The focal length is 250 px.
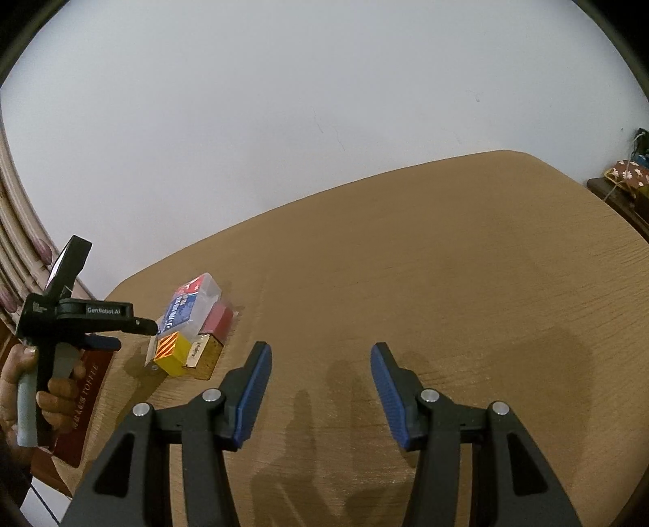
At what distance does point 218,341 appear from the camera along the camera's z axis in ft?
0.862

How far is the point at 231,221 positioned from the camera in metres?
0.579

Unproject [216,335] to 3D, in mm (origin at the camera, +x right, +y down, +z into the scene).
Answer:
(-116, 66, 263)

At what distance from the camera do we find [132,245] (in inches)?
25.61

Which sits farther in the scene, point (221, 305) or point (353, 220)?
point (353, 220)

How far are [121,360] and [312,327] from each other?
38.0 cm

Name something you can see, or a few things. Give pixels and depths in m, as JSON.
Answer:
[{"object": "dark red block", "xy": [219, 320], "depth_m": 0.278}, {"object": "yellow striped block", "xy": [172, 352], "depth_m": 0.230}, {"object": "gold box", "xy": [204, 355], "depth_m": 0.239}]

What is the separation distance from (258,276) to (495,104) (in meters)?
0.580

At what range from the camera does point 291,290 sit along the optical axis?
0.298 metres

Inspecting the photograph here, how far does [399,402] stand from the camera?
2.93 inches

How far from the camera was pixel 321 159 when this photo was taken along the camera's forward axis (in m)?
0.473

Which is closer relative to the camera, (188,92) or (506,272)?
(506,272)

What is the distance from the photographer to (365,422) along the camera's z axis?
15.1 cm

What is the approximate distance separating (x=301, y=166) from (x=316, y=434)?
18.81 inches

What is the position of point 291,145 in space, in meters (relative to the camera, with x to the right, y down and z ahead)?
(-0.054, -0.268, 0.458)

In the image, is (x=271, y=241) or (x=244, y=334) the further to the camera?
(x=271, y=241)

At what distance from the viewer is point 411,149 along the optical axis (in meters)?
0.434

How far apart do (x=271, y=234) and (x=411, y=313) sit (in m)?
0.309
